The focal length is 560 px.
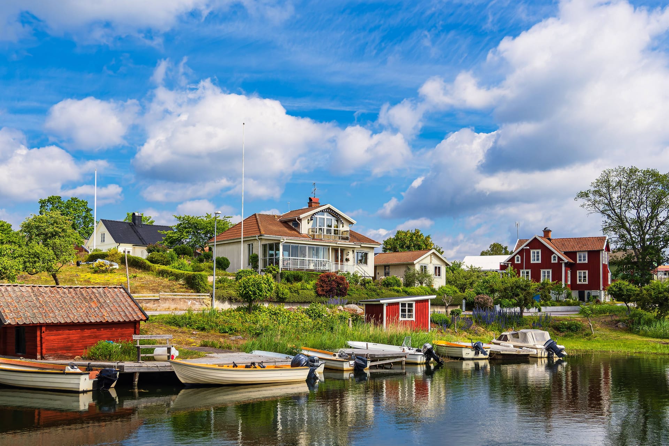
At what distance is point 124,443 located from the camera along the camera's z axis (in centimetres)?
1410

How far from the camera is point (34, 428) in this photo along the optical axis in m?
15.4

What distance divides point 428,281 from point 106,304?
38.3 m

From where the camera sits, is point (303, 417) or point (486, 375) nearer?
point (303, 417)

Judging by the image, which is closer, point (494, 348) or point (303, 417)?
point (303, 417)

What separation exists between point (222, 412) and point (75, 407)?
4.82 m

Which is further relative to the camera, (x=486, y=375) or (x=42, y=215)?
(x=42, y=215)

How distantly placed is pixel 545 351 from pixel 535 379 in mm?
9984

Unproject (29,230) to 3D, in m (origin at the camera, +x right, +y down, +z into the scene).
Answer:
(-25.40, 0.65, 46.41)

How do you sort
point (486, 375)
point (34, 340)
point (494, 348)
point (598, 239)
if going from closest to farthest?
point (34, 340)
point (486, 375)
point (494, 348)
point (598, 239)

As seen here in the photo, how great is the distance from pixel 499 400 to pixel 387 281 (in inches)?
1295

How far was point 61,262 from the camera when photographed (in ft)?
148

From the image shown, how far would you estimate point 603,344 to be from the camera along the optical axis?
4053 centimetres

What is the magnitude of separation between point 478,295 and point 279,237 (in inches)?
722

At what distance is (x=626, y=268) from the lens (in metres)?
64.2

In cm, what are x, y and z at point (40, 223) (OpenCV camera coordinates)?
(-2445, 1, 4625)

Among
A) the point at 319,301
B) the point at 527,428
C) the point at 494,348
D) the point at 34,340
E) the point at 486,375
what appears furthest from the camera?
the point at 319,301

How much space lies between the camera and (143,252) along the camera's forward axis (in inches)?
2894

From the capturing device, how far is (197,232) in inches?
2638

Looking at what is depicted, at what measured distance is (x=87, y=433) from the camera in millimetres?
14930

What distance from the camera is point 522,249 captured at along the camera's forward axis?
7094cm

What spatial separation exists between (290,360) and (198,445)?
9903mm

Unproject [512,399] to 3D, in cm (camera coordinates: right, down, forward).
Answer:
(670, 665, 2102)
